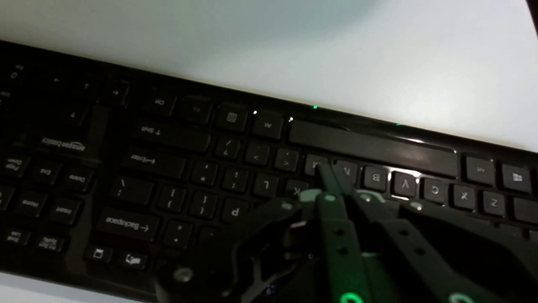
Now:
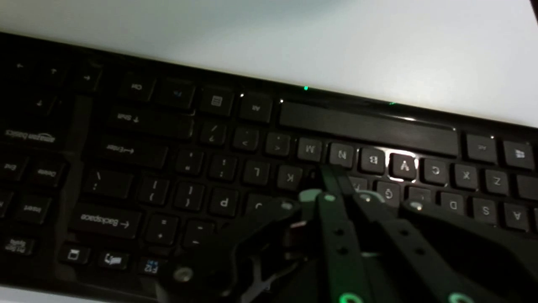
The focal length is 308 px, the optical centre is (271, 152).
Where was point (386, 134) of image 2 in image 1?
[389, 153]
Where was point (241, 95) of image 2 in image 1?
[254, 112]
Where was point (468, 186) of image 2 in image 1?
[465, 206]
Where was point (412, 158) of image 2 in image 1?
[414, 177]
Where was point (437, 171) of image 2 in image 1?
[436, 191]
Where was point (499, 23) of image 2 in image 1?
[504, 50]
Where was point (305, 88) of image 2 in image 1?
[314, 107]
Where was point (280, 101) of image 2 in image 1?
[291, 119]
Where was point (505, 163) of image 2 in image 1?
[503, 186]
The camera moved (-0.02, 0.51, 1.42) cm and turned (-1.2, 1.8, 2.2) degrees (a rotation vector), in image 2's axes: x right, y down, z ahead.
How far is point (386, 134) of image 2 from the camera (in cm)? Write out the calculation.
Same point in image 1: (389, 153)
Lens distortion: small
With the camera's turn undone = (389, 153) rotated by (1.2, -1.8, -2.2) degrees = (378, 142)
Parallax in x = 378 - 386 = -8 px, too small to triangulate
Estimated depth: about 18.7 cm
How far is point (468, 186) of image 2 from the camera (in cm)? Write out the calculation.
Same point in image 1: (465, 206)
Lens distortion: small
With the camera's turn undone = (465, 206) rotated by (1.2, -1.8, -2.2) degrees = (453, 191)
Parallax in x = 453 - 468 = -15 px
Pixels from centre = 453 - 271 = 182 px
Depth = (focal length * move right - pixels from centre * move ahead) / parallax = (308 * (-0.02) - 182 * 1.42) / (-15) = (-6.16 - 258.44) / (-15) = -264.6 / (-15) = 17.6 cm
